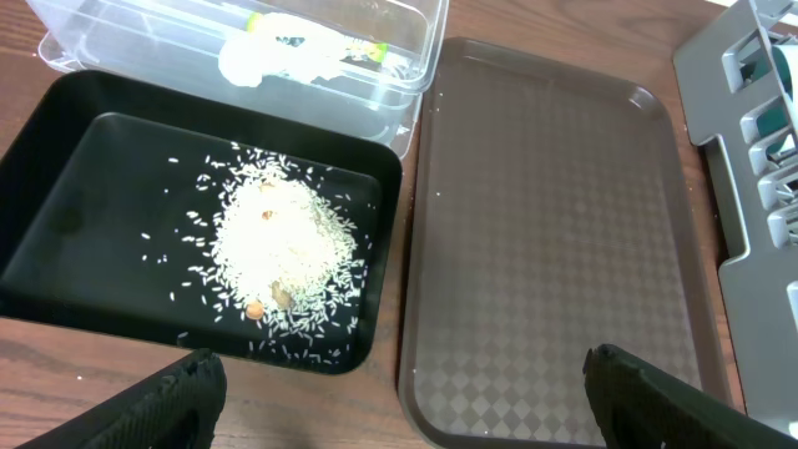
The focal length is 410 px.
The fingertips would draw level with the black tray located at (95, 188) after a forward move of 0.223 m.
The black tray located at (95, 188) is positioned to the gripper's left.
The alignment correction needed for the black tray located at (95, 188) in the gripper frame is 0.240 m to the left and 0.041 m down.
